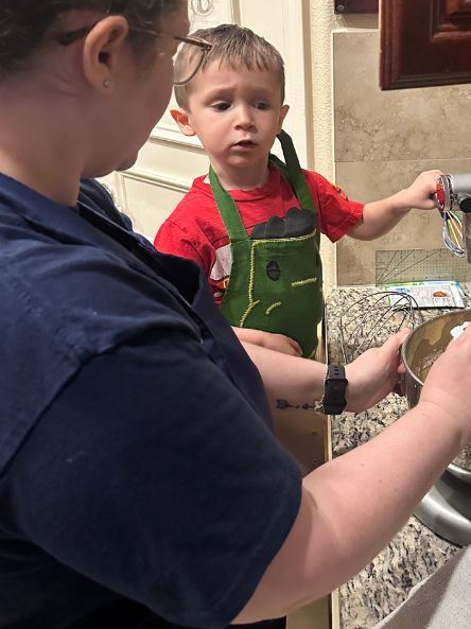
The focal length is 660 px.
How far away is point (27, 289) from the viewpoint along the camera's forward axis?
0.36m

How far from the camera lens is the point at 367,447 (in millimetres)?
512

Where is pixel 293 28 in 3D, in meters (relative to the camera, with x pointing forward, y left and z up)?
(1.45, -0.13, 0.64)

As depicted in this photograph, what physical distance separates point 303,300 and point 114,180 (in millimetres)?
1357

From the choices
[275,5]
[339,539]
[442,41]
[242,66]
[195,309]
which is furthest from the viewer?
[275,5]

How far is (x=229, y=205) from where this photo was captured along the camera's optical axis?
3.65 feet

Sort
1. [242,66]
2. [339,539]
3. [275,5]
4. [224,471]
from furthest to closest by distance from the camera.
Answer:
[275,5]
[242,66]
[339,539]
[224,471]

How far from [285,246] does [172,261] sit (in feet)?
1.78

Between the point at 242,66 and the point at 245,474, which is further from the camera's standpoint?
the point at 242,66

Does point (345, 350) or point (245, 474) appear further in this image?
point (345, 350)

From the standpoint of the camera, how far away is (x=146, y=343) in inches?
14.5

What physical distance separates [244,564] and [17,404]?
0.16 metres

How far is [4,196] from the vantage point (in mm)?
405

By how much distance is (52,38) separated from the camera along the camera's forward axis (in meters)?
0.39

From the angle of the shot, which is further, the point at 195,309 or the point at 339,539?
the point at 195,309

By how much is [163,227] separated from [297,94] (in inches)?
22.2

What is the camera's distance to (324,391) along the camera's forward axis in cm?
81

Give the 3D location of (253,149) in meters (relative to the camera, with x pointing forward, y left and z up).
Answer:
(1.10, -0.03, 0.28)

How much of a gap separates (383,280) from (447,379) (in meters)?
0.83

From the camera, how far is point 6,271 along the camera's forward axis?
0.36 meters

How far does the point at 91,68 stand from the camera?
0.41 meters

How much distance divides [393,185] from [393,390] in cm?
55

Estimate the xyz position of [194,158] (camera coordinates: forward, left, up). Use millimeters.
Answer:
(2057, 128, 490)
